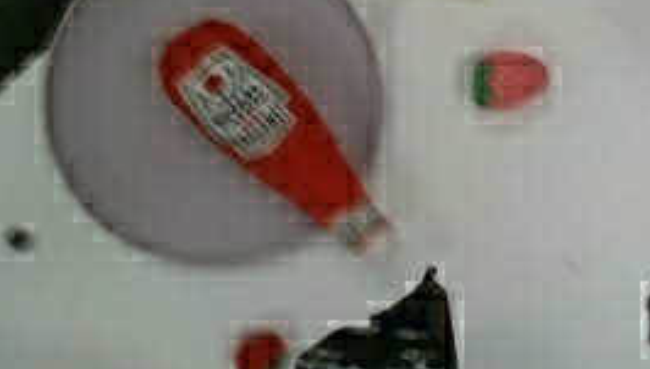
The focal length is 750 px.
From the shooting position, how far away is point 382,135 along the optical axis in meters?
0.55

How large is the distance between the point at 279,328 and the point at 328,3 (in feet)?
0.79

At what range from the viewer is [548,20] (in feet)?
1.80

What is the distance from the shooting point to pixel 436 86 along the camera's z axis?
0.56 m

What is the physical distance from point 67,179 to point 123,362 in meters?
0.14

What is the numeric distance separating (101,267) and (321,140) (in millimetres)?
190

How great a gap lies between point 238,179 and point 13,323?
193mm

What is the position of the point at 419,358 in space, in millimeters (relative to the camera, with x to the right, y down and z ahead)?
(15, 28, 122)

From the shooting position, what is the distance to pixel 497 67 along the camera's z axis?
21.61 inches

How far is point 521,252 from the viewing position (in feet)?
1.80

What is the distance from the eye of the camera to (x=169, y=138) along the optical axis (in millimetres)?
568

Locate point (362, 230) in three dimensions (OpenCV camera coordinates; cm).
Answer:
(2.7, 3.3, 53.9)

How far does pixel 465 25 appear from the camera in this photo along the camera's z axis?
1.813ft

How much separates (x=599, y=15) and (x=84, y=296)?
434 mm

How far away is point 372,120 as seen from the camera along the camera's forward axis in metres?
0.55

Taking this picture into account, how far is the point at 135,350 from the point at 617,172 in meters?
0.38

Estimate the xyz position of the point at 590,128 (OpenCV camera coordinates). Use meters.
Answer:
(0.198, -0.042, 0.547)

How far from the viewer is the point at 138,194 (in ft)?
1.87
